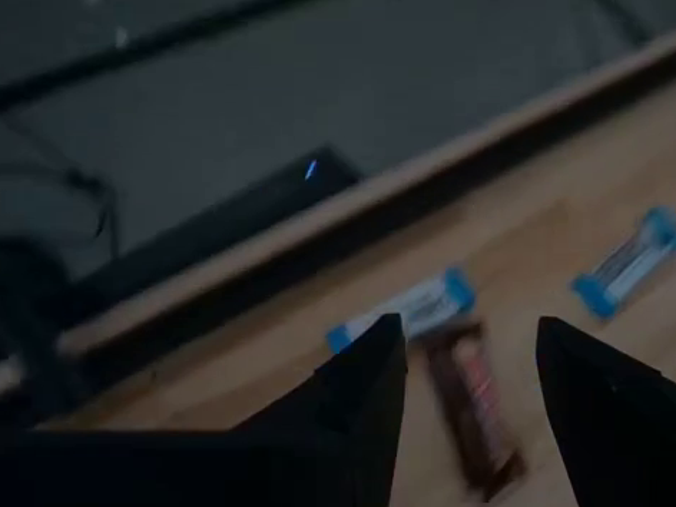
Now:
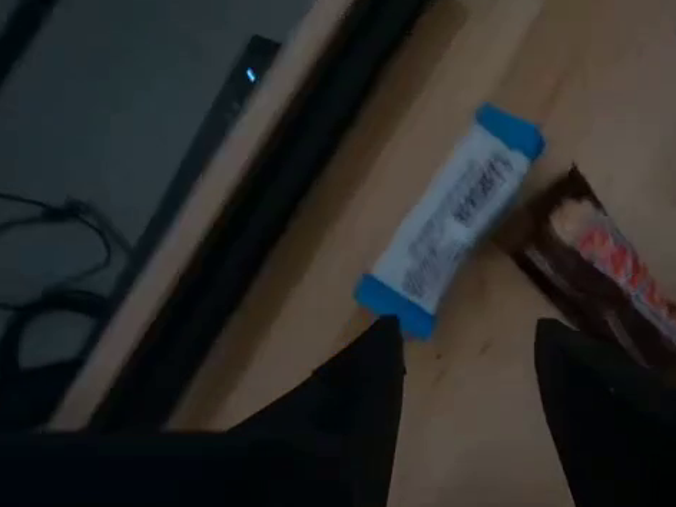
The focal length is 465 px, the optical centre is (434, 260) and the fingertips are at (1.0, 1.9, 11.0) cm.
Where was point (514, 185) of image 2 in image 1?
[446, 317]
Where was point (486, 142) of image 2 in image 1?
[442, 287]
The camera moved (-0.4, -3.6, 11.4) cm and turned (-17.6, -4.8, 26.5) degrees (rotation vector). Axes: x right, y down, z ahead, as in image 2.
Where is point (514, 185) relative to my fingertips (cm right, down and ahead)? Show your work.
Same point in image 1: (446, 317)
Lens distortion: small
Corrected for the turn = (446, 317) rotated by (17.6, 4.8, -26.5) degrees = (476, 157)
Shift in x = 476 - 514 = -38 px
Pixels from centre = 476 - 434 = 42 px
Depth = (focal length × move right - pixels from centre × move ahead) / shift = (465 × (-0.4) - 42 × 11.4) / (-38) = (-186 - 478.8) / (-38) = -664.8 / (-38) = 17.5 cm
Right of the camera = (x - centre x) × depth / focal length = (514 - 434) × 17.5 / 465 = 3.0 cm
Down from the camera = (y - centre y) × depth / focal length = (185 - 260) × 17.5 / 465 = -2.8 cm
From the fingertips = (right, down, depth) - fingertips = (3.0, -2.8, 17.5) - (1.0, 1.9, 11.0) = (2.0, -4.7, 6.5) cm
Between the fingers? no
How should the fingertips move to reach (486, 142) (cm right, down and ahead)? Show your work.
Same point in image 1: (442, 287)
Lens distortion: small
Corrected for the turn = (442, 287) rotated by (17.6, 4.8, -26.5) degrees = (459, 131)
Shift in x = 459 - 486 = -27 px
Pixels from centre = 459 - 434 = 25 px
Depth = (focal length × move right - pixels from centre × move ahead) / shift = (465 × (-0.4) - 25 × 11.4) / (-27) = (-186 - 285) / (-27) = -471 / (-27) = 17.4 cm
Right of the camera = (x - centre x) × depth / focal length = (486 - 434) × 17.4 / 465 = 1.9 cm
Down from the camera = (y - centre y) × depth / focal length = (142 - 260) × 17.4 / 465 = -4.4 cm
From the fingertips = (right, down, depth) - fingertips = (1.9, -4.4, 17.4) - (1.0, 1.9, 11.0) = (0.9, -6.3, 6.4) cm
Between the fingers? no
